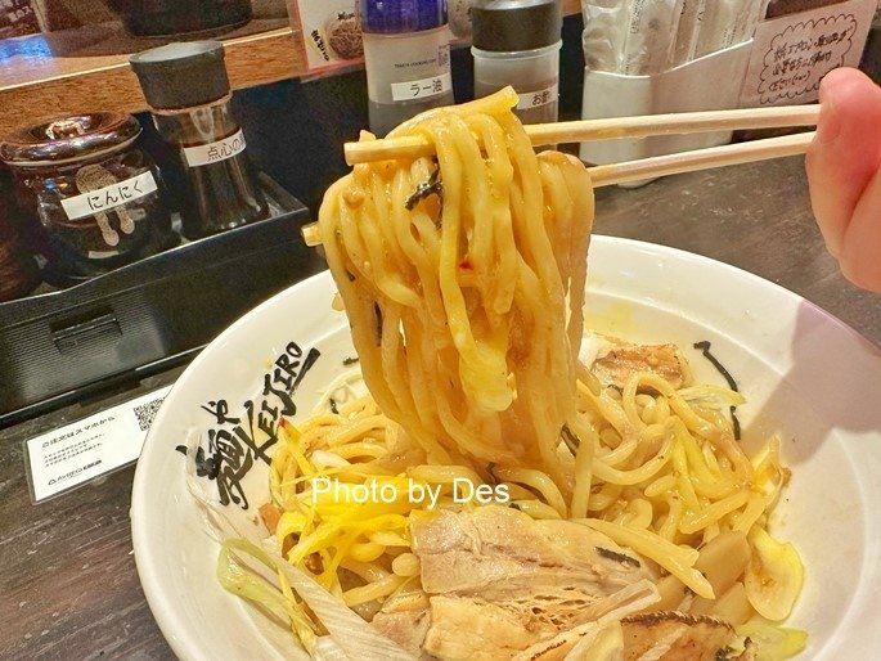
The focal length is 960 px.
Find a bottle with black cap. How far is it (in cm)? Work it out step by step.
Pixel: (202, 134)
Endpoints: (171, 44), (230, 226)
Apparent span = √((230 - 171)² + (226 - 44)²) = 191 px
Physical span ≈ 9.3 cm
Depth = focal length · physical span / apparent span = 960 · 9.3 / 191 = 46.7 cm
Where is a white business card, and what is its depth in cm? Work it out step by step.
Pixel: (90, 445)
Endpoints: (31, 480), (170, 389)
Apparent span = √((170 - 31)² + (480 - 389)²) = 166 px
Physical span ≈ 7.8 cm
Depth = focal length · physical span / apparent span = 960 · 7.8 / 166 = 45.1 cm
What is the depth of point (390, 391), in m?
0.37
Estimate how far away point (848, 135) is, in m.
0.33
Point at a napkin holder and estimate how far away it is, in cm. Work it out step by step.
Pixel: (661, 99)
Endpoints: (581, 143), (745, 73)
Apparent span = √((745 - 581)² + (143 - 73)²) = 178 px
Physical span ≈ 11.1 cm
Depth = focal length · physical span / apparent span = 960 · 11.1 / 178 = 59.9 cm
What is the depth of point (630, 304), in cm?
45.3
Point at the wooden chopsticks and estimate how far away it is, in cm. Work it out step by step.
Pixel: (634, 129)
Endpoints: (349, 163), (816, 121)
Apparent span = √((816 - 349)² + (163 - 121)²) = 469 px
Physical span ≈ 17.1 cm
Depth = focal length · physical span / apparent span = 960 · 17.1 / 469 = 35.0 cm
